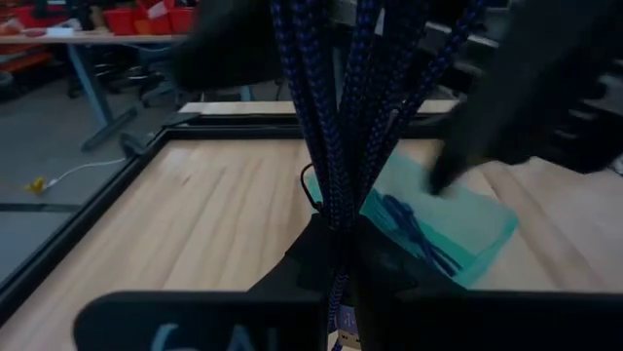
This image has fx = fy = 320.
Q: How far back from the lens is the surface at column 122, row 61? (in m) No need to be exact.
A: 3.31 m
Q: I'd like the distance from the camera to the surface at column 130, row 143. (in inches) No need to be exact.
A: 21 in
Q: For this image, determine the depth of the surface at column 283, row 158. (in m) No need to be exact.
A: 0.52 m
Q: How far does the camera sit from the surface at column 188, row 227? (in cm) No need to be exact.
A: 39 cm
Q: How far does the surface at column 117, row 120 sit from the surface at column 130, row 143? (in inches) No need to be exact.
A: 108 in
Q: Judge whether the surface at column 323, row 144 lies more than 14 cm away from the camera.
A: no
